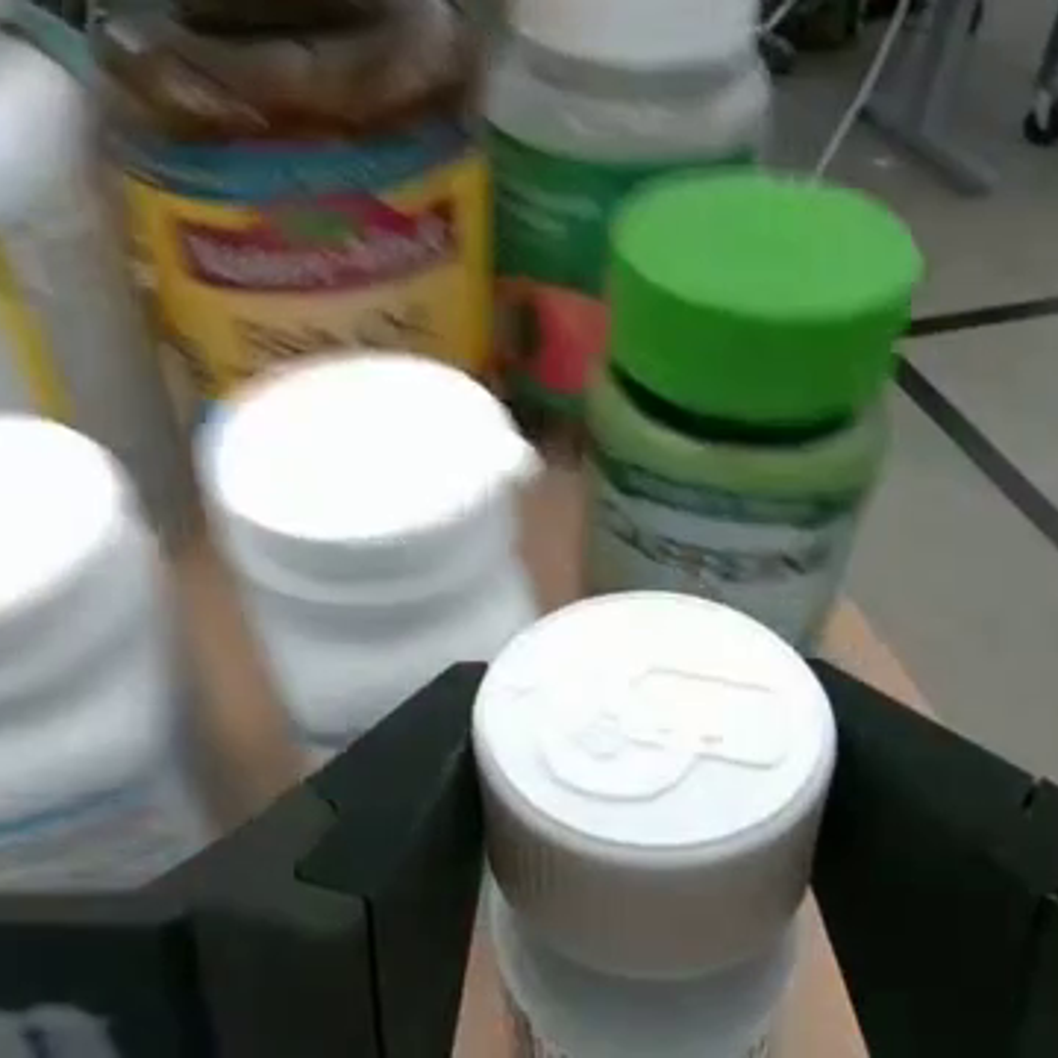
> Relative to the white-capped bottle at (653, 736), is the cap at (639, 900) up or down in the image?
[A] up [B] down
[B] down
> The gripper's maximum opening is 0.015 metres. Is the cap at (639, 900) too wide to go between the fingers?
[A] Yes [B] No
[A] Yes
